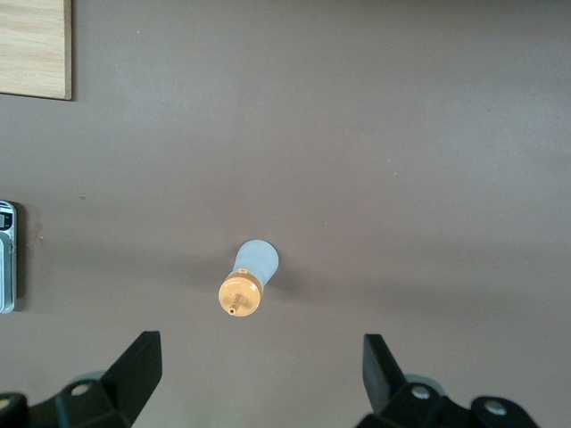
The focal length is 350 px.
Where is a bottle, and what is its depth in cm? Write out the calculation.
Pixel: (256, 263)
Opposite edges: (232, 270), (264, 286)
Apparent size = √((264 − 232)² + (286 − 270)²) = 36 px
Actual size ≈ 4.9 cm
Depth = focal length × actual size / apparent size = 350 × 4.9 / 36 = 47.6 cm
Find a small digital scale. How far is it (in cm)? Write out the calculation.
Pixel: (6, 209)
Opposite edges: (8, 202), (8, 312)
Apparent size = 312 − 202 = 110 px
Actual size ≈ 19.5 cm
Depth = focal length × actual size / apparent size = 350 × 19.5 / 110 = 62.0 cm
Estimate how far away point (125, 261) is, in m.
0.60
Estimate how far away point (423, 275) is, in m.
0.57
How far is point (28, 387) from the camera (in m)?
0.66
